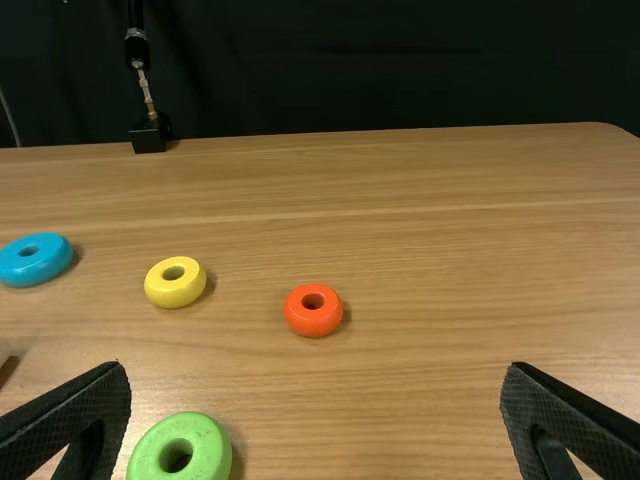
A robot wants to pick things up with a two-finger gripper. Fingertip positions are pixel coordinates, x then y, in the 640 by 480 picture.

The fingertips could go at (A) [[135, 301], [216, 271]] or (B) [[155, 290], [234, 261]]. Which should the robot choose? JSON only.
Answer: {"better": "A", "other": "finger_hits_object"}

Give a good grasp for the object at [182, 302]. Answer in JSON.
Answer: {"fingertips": [[135, 303], [219, 275]]}

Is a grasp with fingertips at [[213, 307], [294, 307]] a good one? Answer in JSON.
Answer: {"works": false, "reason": "finger_hits_object"}

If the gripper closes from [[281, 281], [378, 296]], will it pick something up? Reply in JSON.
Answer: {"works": false, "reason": "slips"}

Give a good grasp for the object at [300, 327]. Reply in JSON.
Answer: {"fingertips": [[271, 320], [357, 315]]}

